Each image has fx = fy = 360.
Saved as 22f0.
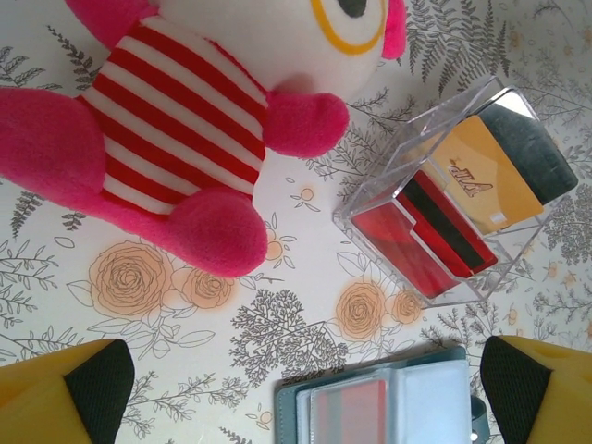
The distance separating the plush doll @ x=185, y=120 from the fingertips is 9.7cm.
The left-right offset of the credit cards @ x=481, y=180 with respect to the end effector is 11.7cm to the right.
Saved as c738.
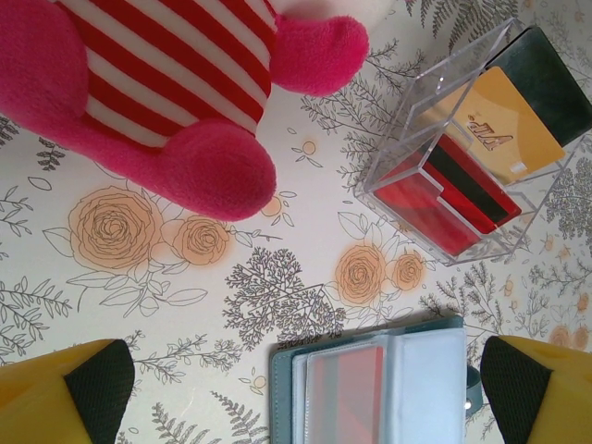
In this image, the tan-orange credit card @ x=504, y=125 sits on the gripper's right.
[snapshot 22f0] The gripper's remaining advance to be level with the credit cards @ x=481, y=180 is 15.4cm.
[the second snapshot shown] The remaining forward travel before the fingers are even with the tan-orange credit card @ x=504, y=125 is 15.3cm.
